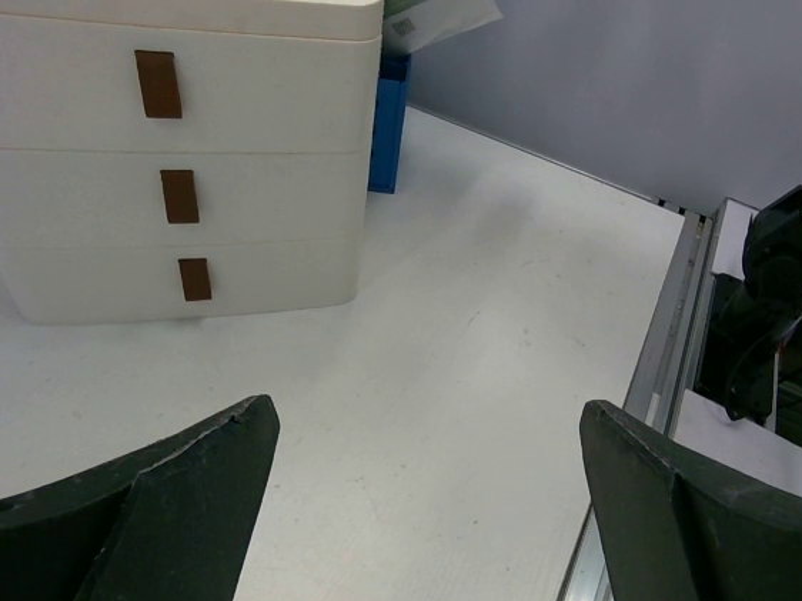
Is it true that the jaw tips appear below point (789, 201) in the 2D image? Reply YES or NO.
YES
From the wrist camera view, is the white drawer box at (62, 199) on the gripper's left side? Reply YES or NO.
YES
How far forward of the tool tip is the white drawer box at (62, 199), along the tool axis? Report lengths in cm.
22.2
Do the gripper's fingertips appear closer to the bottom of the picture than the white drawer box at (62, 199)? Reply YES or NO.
YES
